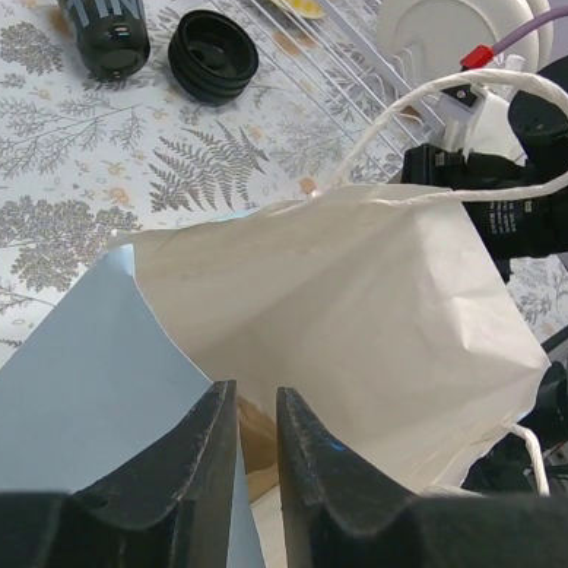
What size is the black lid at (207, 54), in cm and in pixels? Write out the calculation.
Actual size ≈ 8.6 cm
Edge pixels: (175, 30), (246, 84)
Apparent size = √((246 − 175)² + (84 − 30)²) = 89 px
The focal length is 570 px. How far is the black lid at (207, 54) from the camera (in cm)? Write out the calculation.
Depth = focal length × actual size / apparent size = 570 × 8.6 / 89 = 55.1 cm
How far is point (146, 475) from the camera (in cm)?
8.5
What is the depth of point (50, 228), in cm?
47.9
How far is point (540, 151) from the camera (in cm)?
30.6
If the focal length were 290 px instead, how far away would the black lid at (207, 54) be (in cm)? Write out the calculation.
Depth = focal length × actual size / apparent size = 290 × 8.6 / 89 = 28.0 cm
